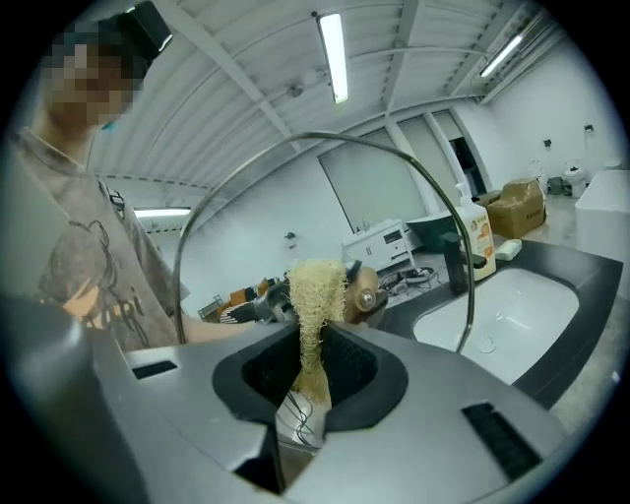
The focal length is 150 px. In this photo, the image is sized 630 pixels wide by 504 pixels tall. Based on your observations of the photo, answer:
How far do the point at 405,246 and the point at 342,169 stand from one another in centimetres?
197.4

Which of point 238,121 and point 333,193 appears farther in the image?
point 333,193

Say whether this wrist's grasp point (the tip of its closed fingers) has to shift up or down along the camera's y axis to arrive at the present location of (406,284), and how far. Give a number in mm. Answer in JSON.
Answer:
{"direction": "down", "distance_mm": 403}

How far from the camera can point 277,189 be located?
3142mm

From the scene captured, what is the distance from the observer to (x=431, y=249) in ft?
7.634

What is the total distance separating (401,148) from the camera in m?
2.442

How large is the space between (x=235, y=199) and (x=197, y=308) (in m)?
3.620

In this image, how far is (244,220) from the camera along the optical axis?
3398mm

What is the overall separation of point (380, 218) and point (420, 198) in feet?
3.286

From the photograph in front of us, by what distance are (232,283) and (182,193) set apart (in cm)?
251.9

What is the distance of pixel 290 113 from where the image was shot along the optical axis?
73.02 inches

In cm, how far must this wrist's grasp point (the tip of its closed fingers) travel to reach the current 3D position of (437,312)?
47.6

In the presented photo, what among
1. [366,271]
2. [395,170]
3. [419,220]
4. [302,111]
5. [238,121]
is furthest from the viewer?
[395,170]

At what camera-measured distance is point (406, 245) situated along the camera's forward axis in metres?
2.286

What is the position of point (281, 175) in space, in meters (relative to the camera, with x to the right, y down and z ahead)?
(-0.734, -1.663, 3.081)

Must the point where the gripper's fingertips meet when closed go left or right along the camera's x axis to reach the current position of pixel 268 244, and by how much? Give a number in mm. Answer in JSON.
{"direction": "left", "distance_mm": 1052}

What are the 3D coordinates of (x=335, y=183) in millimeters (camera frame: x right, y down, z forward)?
(444, -1395, 2947)

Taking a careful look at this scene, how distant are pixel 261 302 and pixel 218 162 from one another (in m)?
3.084

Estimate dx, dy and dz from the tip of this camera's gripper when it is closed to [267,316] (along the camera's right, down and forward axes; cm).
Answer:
(-4.9, 2.7, 6.0)

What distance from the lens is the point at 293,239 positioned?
3.219 m

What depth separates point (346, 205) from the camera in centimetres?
297.3

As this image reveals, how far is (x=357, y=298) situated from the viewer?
137 mm

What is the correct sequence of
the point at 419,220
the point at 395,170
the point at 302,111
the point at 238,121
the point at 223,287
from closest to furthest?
the point at 238,121, the point at 302,111, the point at 419,220, the point at 395,170, the point at 223,287

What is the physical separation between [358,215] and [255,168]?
250.2 centimetres

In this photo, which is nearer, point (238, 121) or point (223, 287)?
point (238, 121)

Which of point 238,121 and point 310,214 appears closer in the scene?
point 238,121

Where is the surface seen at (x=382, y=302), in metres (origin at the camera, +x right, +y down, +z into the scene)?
(0.071, 0.054, 0.141)
